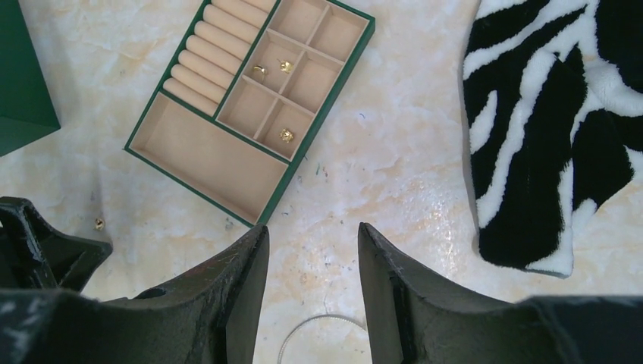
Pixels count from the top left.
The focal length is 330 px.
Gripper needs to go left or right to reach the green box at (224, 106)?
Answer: left
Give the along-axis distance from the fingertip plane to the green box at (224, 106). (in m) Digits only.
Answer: 0.170
